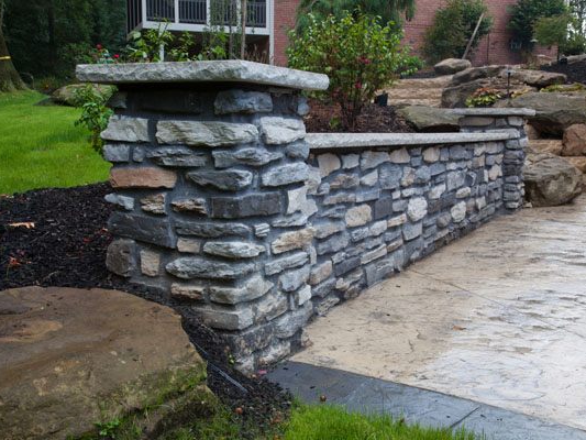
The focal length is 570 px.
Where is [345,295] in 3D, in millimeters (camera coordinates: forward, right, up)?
(4342, 405, -578)

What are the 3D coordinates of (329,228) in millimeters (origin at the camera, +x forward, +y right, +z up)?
(4033, 259, -59)

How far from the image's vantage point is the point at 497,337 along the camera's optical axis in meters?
3.57

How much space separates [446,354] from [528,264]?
2442 millimetres

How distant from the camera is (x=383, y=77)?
7.11 metres

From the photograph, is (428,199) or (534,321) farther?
(428,199)

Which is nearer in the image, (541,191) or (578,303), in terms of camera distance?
(578,303)

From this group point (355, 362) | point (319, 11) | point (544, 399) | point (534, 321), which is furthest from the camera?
point (319, 11)

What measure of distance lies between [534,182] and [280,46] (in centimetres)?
1368

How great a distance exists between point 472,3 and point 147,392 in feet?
73.7

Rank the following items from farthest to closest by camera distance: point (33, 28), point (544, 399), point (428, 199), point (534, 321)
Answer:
point (33, 28) → point (428, 199) → point (534, 321) → point (544, 399)

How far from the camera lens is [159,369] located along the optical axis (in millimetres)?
2228

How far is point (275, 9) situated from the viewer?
1998cm

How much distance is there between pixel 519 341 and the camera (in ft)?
11.4

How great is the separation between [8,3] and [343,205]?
27094mm

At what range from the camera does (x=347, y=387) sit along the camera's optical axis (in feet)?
9.40

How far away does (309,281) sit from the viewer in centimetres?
385

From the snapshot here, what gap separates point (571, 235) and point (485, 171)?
4.62 ft

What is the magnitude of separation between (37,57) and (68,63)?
76.5 inches

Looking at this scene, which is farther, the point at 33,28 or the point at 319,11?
the point at 33,28

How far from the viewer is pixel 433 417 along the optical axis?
2.56m

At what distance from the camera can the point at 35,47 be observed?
26.8 meters

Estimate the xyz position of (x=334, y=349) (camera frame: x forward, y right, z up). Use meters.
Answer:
(3.42, 0.25, -0.78)
